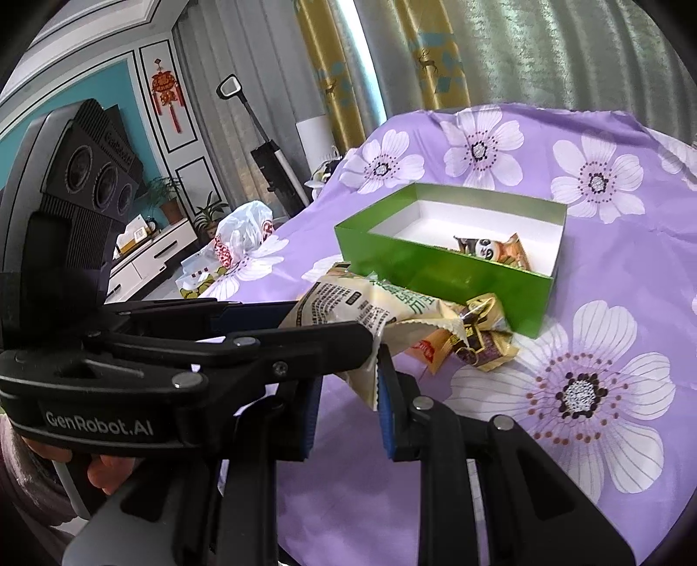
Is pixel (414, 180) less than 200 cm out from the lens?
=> yep
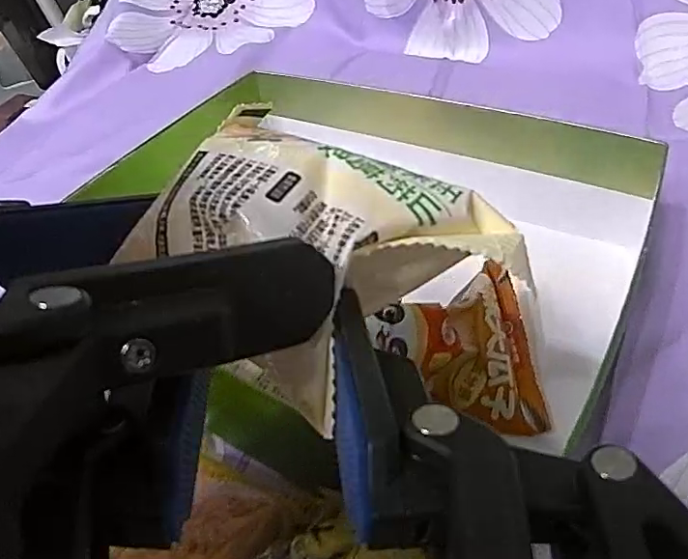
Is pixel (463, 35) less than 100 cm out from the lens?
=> yep
